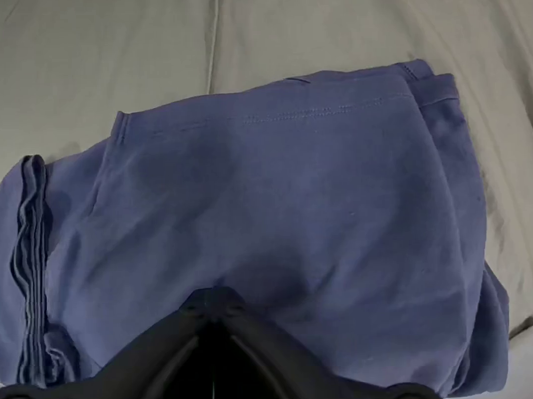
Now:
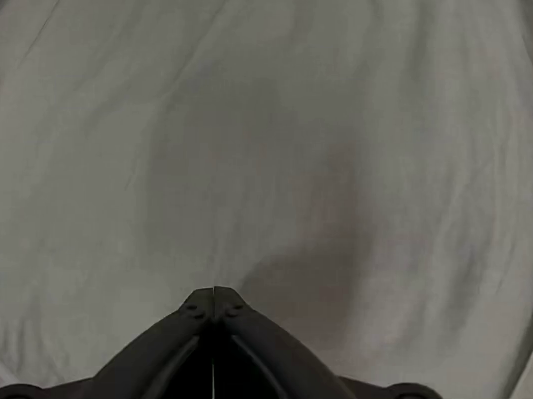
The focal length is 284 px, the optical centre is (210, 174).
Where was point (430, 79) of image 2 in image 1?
[124, 84]
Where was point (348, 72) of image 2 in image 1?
[81, 103]
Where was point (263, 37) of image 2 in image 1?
[48, 100]
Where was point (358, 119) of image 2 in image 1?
[82, 129]
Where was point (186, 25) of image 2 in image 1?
[19, 105]
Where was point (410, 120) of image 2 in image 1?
[107, 116]
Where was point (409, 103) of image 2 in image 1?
[108, 106]
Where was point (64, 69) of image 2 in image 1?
out of view
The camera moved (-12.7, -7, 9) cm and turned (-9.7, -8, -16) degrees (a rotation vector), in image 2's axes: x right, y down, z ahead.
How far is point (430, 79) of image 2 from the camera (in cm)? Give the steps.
Match in image 1: (124, 84)
Lens distortion: too large to triangulate
Depth ≈ 11.4 cm
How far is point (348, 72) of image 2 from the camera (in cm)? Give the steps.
Match in image 1: (81, 103)
Lens distortion: too large to triangulate
Depth ≈ 13.3 cm
